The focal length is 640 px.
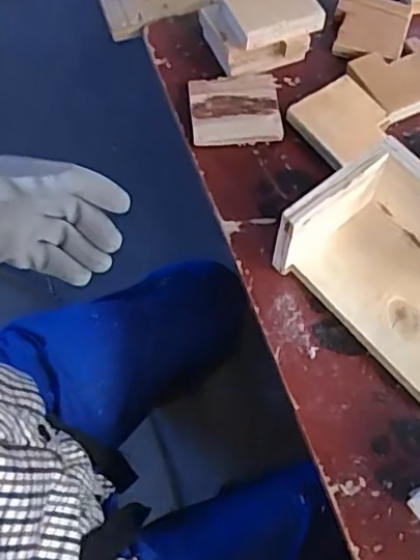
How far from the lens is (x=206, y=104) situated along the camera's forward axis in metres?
0.642

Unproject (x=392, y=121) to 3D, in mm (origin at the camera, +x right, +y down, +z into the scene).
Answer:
(185, -161, 638)

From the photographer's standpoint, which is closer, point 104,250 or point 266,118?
point 104,250

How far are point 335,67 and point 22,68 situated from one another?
2.945ft

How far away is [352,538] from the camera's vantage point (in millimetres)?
496

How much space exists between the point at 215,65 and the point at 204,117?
0.243ft

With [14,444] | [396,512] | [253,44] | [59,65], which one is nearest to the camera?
[14,444]

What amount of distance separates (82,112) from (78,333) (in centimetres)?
78.4

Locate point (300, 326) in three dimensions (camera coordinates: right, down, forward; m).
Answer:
(0.080, 0.041, 0.564)

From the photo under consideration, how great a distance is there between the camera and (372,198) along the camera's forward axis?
58.4 cm

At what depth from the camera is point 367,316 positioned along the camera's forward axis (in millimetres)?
551

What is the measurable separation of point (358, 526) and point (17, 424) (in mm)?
283

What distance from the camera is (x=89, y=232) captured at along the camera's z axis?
521 millimetres

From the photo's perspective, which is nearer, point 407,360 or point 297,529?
point 407,360

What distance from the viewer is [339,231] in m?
0.588

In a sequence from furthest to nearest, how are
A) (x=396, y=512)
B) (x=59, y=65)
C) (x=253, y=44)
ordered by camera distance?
(x=59, y=65) > (x=253, y=44) > (x=396, y=512)

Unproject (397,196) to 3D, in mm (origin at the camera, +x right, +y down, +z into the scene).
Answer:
(167, -74, 560)

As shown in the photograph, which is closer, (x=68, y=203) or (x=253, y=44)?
(x=68, y=203)

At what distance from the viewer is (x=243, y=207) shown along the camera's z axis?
609 mm

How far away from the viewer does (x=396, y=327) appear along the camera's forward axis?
0.546 meters

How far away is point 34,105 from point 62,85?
0.293ft

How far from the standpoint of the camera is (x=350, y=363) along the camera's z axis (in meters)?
0.550
